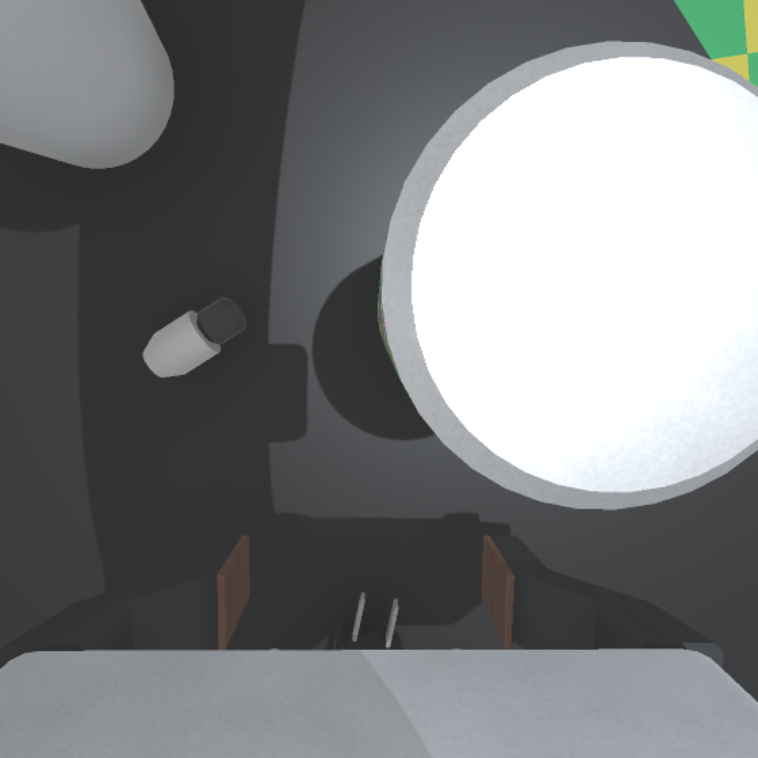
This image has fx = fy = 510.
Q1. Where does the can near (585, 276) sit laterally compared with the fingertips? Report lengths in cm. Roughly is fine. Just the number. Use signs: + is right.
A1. +3

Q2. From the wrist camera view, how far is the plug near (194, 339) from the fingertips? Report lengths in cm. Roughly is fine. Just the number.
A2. 9

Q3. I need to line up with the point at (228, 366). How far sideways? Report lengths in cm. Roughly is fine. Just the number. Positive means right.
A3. -5

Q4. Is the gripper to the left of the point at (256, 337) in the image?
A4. No

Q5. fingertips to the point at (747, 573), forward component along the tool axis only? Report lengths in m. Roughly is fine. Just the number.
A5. 0.03

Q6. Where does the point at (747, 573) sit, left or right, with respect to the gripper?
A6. right

